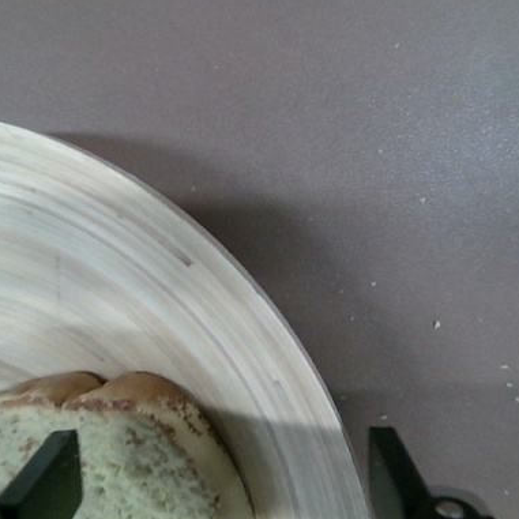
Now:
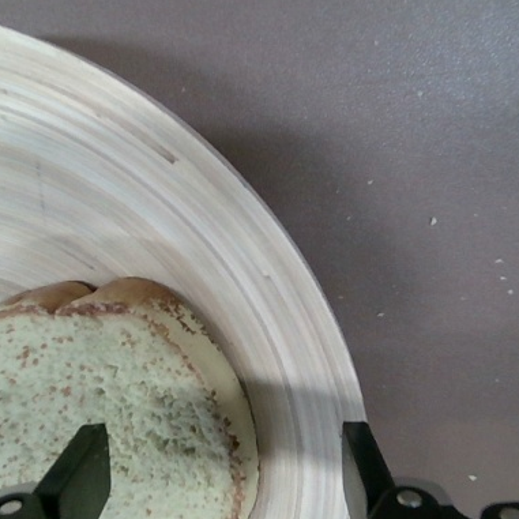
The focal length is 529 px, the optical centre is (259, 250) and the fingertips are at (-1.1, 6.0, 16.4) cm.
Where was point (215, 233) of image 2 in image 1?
[227, 336]
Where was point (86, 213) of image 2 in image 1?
[101, 306]
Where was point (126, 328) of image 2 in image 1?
[131, 427]
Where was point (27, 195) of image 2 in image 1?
[45, 285]
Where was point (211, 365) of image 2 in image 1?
[216, 469]
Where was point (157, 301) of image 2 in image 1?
[165, 400]
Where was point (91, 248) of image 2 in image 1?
[103, 340]
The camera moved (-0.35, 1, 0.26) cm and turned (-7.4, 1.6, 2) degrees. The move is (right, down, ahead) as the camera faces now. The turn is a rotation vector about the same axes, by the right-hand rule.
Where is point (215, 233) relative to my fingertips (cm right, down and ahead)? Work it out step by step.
Match in image 1: (227, 336)
Lens distortion: small
Corrected for the turn = (227, 336) rotated by (7.4, -1.6, -2) degrees = (214, 268)
Disparity in y = 268 - 233 = 35 px
Pixels from centre = 268 - 250 = 18 px
Depth = (focal length * move down - pixels from centre * move ahead) / disparity = (529 * 1 - 18 * 0.26) / 35 = (529 - 4.68) / 35 = 524.32 / 35 = 15.0 cm
Right of the camera = (x - centre x) * depth / focal length = (215 - 259) * 15.0 / 529 = -1.2 cm
Down from the camera = (y - centre y) * depth / focal length = (233 - 250) * 15.0 / 529 = -0.5 cm
From the fingertips = (right, down, depth) - fingertips = (-1.2, -0.5, 15.0) - (-1.1, 6.0, 16.4) = (-0.1, -6.5, -1.4) cm
Between the fingers? no
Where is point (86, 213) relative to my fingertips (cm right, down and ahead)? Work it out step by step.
Match in image 1: (101, 306)
Lens distortion: small
Corrected for the turn = (101, 306) rotated by (7.4, -1.6, -2) degrees = (87, 243)
Disparity in y = 243 - 213 = 30 px
Pixels from centre = 243 - 250 = -7 px
Depth = (focal length * move down - pixels from centre * move ahead) / disparity = (529 * 1 - (-7) * 0.26) / 30 = (529 - (-1.82)) / 30 = 530.82 / 30 = 17.7 cm
Right of the camera = (x - centre x) * depth / focal length = (86 - 259) * 17.7 / 529 = -5.8 cm
Down from the camera = (y - centre y) * depth / focal length = (213 - 250) * 17.7 / 529 = -1.2 cm
From the fingertips = (right, down, depth) - fingertips = (-5.8, -1.2, 17.7) - (-1.1, 6.0, 16.4) = (-4.7, -7.2, 1.3) cm
Between the fingers? no
